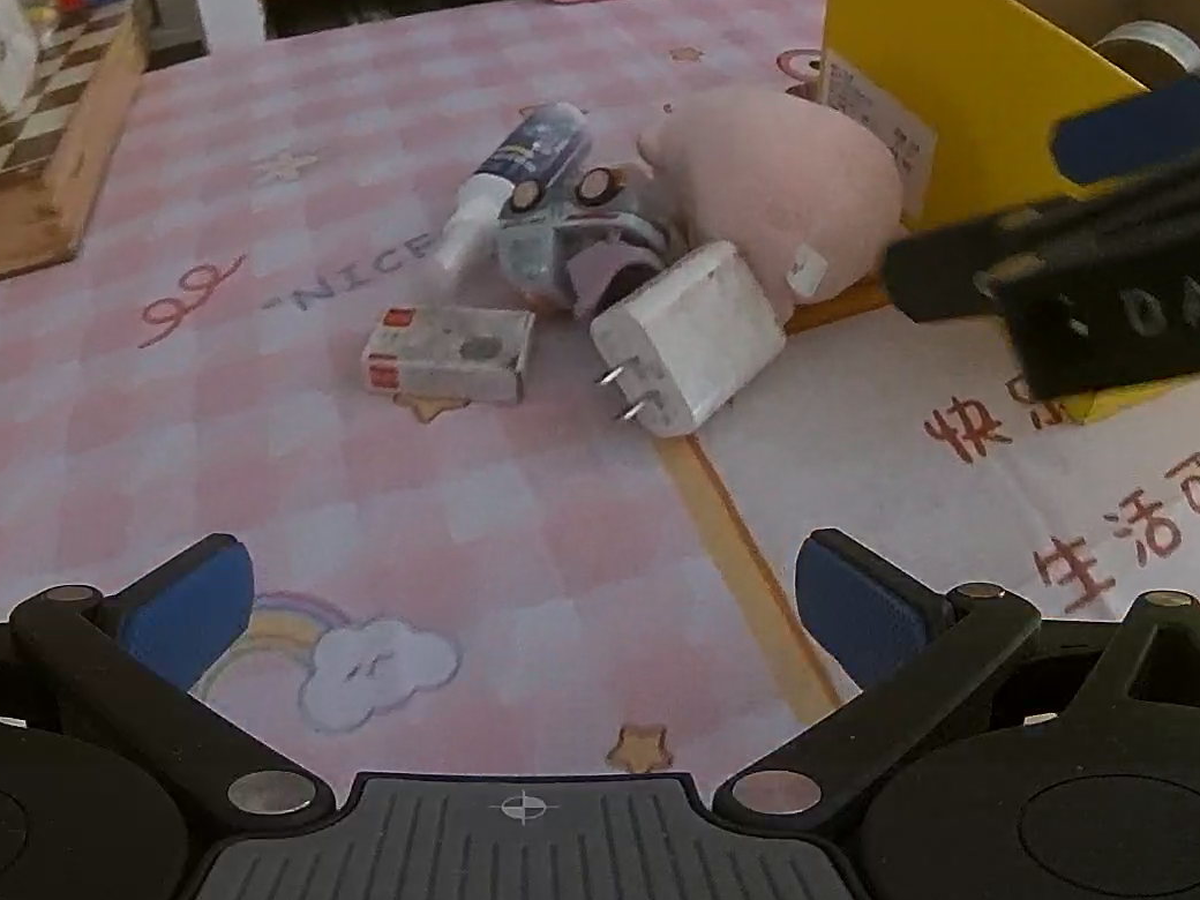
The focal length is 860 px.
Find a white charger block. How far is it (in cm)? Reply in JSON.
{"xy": [695, 335], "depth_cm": 25.9}
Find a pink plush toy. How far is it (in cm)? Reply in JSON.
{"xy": [771, 173], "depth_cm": 27.0}
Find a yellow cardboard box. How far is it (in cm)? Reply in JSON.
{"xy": [958, 28], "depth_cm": 27.9}
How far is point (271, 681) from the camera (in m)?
0.216
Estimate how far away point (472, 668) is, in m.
0.217
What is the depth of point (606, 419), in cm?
28.1
